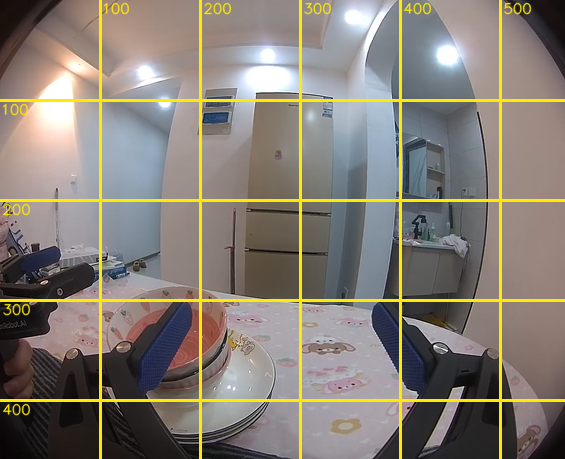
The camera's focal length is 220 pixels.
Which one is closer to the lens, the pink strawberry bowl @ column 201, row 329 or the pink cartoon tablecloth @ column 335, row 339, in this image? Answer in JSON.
{"estimate": "pink strawberry bowl"}

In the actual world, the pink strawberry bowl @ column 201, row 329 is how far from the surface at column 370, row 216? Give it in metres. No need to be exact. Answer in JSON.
{"estimate_m": 1.4}

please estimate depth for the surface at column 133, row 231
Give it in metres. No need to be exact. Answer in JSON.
{"estimate_m": 2.9}

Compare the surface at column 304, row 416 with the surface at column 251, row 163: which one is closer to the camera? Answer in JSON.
{"estimate": "surface at column 304, row 416"}

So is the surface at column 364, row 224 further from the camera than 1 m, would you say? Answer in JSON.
{"estimate": true}

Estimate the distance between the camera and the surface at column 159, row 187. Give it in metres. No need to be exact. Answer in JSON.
{"estimate_m": 3.5}

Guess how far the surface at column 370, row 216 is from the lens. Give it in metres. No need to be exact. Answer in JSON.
{"estimate_m": 1.4}

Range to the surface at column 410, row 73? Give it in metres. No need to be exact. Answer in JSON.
{"estimate_m": 1.3}

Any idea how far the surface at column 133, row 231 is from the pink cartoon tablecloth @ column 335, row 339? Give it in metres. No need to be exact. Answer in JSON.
{"estimate_m": 3.5}

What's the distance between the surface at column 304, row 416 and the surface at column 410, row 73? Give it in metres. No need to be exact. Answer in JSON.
{"estimate_m": 2.3}

